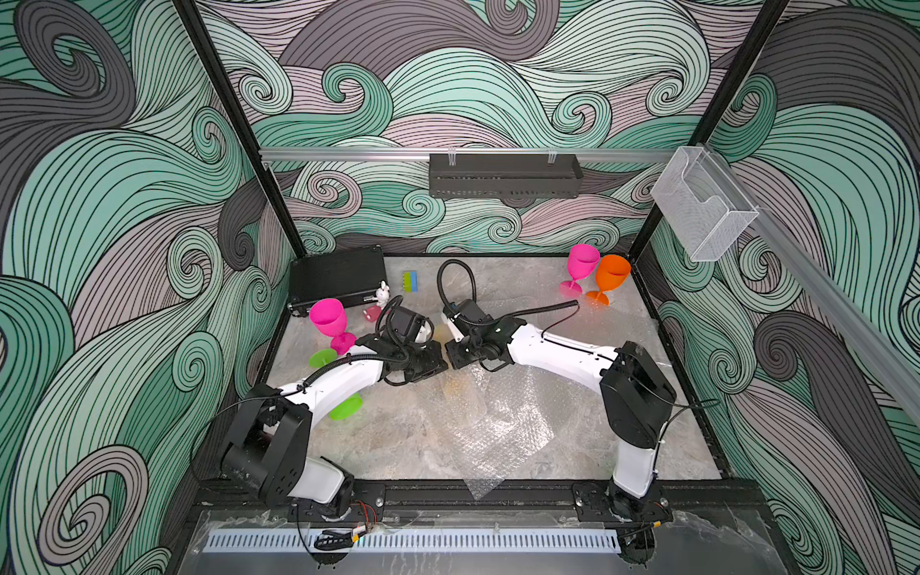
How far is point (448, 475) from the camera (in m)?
0.79
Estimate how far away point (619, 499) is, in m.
0.65
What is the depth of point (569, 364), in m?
0.54
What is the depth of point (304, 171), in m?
1.03
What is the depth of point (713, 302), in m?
0.91
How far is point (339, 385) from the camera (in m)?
0.52
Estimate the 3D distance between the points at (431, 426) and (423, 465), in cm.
8.8
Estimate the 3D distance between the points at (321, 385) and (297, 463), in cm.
10.2
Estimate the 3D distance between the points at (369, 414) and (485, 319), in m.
0.42
